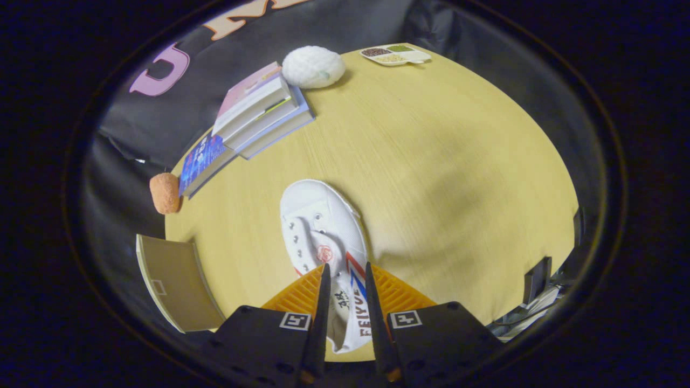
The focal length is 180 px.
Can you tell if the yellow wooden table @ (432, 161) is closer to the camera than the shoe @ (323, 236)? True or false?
false
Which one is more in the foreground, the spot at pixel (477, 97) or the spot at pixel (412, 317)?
spot at pixel (412, 317)
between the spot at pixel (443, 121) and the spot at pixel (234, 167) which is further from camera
spot at pixel (234, 167)
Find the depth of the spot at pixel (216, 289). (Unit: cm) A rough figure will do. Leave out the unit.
28
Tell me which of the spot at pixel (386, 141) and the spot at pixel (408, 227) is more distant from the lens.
spot at pixel (386, 141)
